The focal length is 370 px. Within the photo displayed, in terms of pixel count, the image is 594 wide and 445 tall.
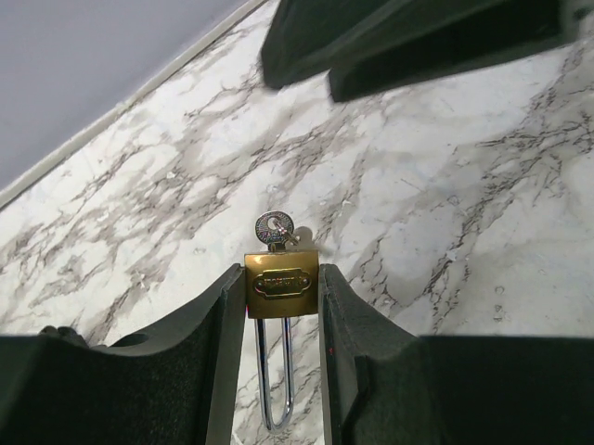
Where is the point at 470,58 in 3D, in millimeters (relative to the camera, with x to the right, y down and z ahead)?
(57, -57, 122)

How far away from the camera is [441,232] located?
10.38 inches

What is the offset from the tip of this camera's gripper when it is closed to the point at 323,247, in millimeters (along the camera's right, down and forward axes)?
(25, -2, 139)

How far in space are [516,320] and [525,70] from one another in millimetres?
209

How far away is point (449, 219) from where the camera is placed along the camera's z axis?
10.46 inches

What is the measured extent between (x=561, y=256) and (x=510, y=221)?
1.45 inches

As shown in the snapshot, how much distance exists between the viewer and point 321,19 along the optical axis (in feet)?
0.328

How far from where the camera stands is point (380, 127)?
0.321 metres

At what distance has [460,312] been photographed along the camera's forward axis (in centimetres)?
23.7

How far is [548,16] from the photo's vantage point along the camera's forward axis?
4.31 inches

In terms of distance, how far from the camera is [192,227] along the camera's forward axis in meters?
0.339

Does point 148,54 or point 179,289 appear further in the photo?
point 148,54

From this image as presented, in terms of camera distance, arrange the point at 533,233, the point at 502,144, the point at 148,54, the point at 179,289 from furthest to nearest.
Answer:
the point at 148,54 > the point at 179,289 > the point at 502,144 > the point at 533,233

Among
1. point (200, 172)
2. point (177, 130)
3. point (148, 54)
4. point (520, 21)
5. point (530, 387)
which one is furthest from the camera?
point (148, 54)

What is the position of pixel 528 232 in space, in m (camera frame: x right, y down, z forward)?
(0.155, 0.003, 0.245)

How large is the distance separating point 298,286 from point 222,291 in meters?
0.041

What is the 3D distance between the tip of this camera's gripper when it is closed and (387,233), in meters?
0.147

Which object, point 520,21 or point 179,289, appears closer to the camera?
point 520,21

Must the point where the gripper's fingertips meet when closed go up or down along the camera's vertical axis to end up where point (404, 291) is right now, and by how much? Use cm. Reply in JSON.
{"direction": "down", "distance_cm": 2.6}

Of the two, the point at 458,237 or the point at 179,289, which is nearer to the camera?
the point at 458,237

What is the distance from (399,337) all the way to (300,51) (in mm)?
83

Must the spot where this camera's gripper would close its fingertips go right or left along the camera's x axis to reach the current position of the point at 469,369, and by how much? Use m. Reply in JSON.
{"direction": "right", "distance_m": 0.022}

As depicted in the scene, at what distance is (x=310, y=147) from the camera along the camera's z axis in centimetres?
33.6

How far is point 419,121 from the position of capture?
311 mm

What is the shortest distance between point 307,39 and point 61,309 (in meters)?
0.362

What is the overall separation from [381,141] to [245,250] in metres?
0.150

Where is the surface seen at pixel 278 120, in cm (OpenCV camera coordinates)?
(-2.2, -10.6, 36.4)
